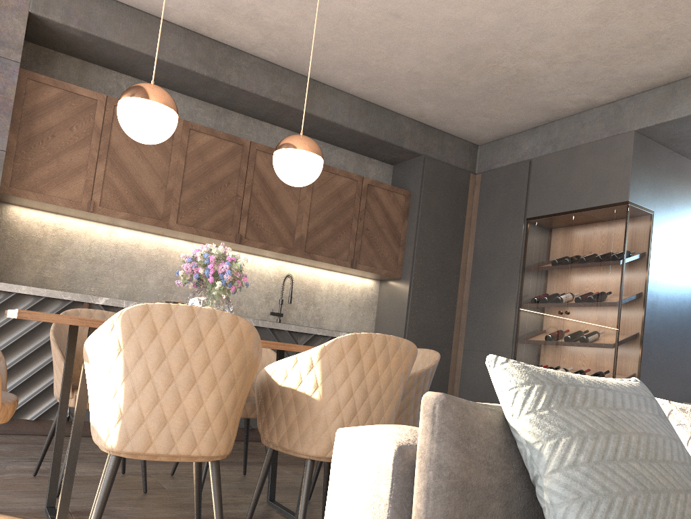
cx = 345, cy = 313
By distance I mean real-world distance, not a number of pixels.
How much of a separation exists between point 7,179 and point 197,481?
2.97 metres

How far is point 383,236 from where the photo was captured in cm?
565

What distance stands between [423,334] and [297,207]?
1705 mm

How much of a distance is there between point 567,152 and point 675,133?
834mm

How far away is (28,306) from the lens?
385 cm

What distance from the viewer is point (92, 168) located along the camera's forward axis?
168 inches

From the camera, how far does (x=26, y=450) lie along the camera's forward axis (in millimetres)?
3414

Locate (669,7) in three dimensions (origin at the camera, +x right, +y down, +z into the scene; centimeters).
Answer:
(195, -185, 359)

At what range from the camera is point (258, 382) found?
7.11 feet

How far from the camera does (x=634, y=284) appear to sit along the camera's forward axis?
465 centimetres

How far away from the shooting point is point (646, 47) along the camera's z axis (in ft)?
13.2

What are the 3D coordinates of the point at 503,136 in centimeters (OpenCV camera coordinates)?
(155, -173, 582)

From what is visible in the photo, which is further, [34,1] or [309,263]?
[309,263]

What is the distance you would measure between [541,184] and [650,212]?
963 millimetres

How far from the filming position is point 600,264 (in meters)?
4.74

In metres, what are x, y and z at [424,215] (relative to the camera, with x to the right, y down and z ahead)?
(0.76, -0.95, 5.70)

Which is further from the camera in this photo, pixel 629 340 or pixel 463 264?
pixel 463 264

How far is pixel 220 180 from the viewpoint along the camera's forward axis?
4.78 meters

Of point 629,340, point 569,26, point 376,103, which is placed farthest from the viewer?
point 376,103

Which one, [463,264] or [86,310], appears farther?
[463,264]

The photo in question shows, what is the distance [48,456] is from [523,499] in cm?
295

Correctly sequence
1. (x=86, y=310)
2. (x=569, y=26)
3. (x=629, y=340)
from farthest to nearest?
1. (x=629, y=340)
2. (x=569, y=26)
3. (x=86, y=310)

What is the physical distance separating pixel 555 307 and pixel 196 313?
4028 millimetres
